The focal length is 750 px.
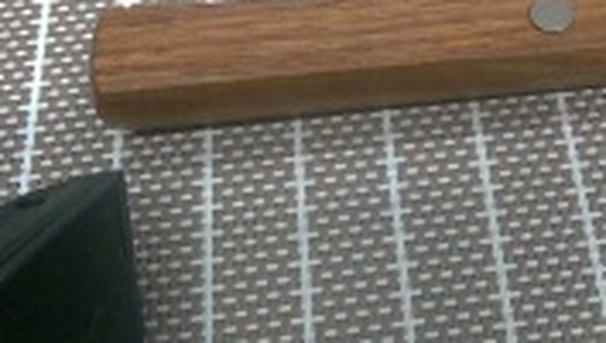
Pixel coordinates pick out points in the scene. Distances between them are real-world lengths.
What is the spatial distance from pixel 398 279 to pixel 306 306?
13 millimetres

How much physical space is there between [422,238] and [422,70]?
0.023m

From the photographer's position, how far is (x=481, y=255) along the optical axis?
0.321 feet

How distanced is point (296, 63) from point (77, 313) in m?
0.043

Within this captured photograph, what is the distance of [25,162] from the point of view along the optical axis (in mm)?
115

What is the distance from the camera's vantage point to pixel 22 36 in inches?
4.91

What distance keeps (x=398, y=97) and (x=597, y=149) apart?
2.9cm

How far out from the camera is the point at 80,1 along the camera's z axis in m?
0.126

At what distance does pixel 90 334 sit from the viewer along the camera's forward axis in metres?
0.080

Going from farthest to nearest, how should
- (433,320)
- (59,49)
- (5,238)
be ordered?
(59,49), (433,320), (5,238)

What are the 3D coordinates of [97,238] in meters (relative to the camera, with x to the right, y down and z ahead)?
(-0.021, 0.007, 0.082)

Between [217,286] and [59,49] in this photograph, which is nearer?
[217,286]

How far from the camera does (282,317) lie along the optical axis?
0.325 ft

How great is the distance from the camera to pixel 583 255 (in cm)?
9.5

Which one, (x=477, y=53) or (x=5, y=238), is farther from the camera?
(x=477, y=53)

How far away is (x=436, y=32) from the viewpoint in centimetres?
10.0

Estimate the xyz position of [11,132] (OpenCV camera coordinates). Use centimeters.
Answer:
(-4.2, -0.6, 11.8)

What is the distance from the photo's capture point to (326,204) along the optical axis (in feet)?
0.343

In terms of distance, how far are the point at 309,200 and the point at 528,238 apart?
0.031m

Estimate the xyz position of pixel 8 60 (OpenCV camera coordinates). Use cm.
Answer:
(-4.4, -1.7, 12.3)

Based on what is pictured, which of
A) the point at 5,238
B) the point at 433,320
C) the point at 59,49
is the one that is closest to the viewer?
the point at 5,238

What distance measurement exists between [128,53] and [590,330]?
0.071 metres
